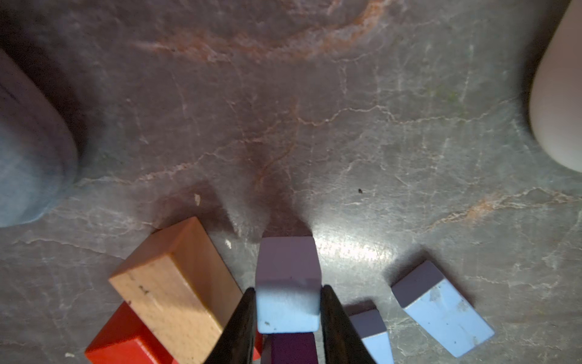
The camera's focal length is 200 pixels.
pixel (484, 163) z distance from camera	11 cm
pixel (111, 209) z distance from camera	11 cm
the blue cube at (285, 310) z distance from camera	9 cm
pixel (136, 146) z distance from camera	10 cm
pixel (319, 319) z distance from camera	9 cm
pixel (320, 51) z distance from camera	9 cm
